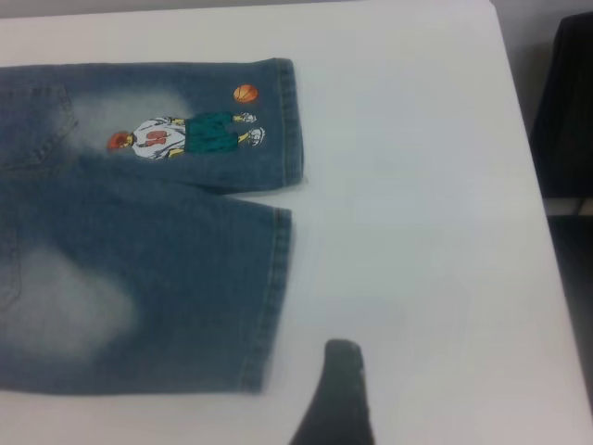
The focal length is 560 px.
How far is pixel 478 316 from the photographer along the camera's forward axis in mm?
468

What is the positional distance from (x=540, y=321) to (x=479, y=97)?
254 mm

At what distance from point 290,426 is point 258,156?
0.892 ft

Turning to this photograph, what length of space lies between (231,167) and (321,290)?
0.552 feet

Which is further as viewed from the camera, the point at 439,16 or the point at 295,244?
the point at 439,16

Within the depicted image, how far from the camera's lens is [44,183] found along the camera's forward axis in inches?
22.62

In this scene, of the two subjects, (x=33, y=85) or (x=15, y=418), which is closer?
(x=15, y=418)

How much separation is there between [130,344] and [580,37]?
613 millimetres

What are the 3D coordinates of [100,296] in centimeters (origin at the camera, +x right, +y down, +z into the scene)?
(-17.1, 6.1, 50.7)

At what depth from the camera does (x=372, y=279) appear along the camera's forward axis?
19.46 inches

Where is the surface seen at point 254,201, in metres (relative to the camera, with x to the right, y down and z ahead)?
(-0.037, -0.026, 0.553)

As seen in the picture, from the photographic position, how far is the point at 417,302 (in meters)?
0.479

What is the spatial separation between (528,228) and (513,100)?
6.26 inches

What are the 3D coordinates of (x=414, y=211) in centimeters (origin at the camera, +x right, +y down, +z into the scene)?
(11.5, -1.5, 52.8)

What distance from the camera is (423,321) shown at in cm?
47.0

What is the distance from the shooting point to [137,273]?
0.515m

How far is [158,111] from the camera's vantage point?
632 millimetres

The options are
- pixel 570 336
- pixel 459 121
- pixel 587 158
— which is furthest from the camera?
pixel 587 158

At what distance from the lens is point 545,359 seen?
0.445 m

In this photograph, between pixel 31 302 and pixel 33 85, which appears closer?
pixel 31 302

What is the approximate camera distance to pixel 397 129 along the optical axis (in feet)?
1.921

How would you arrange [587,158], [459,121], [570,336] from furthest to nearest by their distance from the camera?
1. [587,158]
2. [459,121]
3. [570,336]

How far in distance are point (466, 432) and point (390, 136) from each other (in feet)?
0.964
